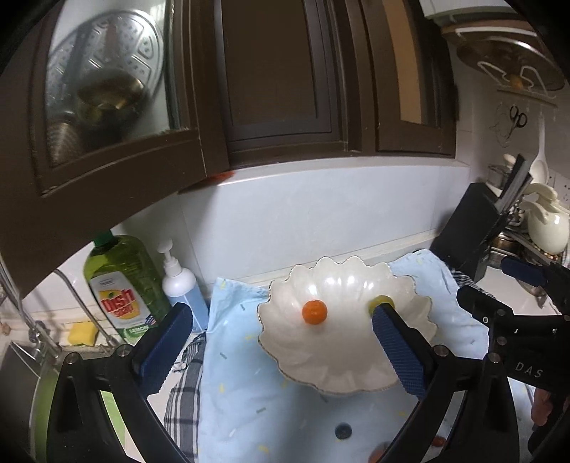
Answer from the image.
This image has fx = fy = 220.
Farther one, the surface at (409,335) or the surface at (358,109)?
the surface at (358,109)
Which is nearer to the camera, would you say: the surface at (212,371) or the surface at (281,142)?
the surface at (212,371)
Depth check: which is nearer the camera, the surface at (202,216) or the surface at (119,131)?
the surface at (119,131)
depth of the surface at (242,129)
42.8 cm
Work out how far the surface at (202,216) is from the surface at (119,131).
19.4 cm
